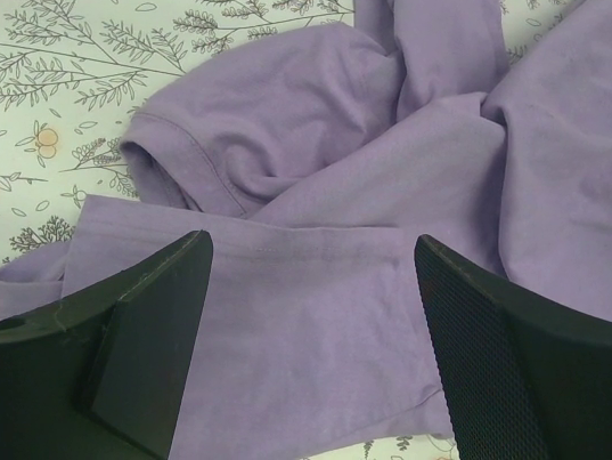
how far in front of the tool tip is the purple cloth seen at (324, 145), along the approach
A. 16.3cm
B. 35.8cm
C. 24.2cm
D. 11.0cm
D
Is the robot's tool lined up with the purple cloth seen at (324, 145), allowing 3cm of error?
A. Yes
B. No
B
